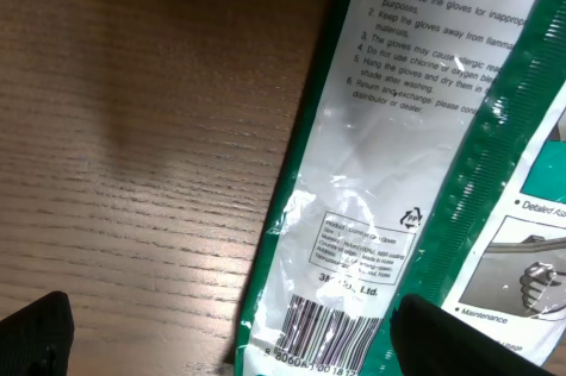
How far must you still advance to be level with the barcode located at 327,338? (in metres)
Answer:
0.038 m.
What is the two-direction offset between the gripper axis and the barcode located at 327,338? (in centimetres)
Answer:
3.9 cm to the right; 5.1 cm down.
